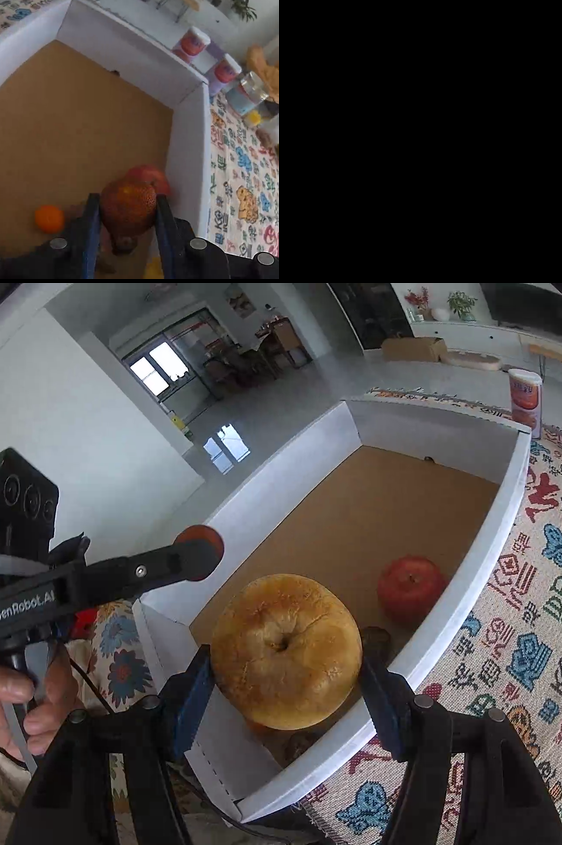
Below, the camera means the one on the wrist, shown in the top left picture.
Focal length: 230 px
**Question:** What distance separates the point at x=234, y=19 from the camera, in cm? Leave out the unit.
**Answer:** 250.5

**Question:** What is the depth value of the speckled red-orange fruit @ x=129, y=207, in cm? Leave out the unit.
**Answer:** 10.3

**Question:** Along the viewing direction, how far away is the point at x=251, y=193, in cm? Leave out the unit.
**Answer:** 50.4

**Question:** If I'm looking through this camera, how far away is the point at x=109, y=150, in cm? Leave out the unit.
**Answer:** 33.9

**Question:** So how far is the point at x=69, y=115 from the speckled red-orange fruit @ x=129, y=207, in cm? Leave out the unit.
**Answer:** 25.8

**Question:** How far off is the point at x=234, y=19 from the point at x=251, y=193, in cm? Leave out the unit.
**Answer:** 282.7

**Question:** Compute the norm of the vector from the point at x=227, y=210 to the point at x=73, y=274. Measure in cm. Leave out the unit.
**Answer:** 42.5

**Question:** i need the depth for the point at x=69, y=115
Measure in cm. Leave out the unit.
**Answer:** 33.1

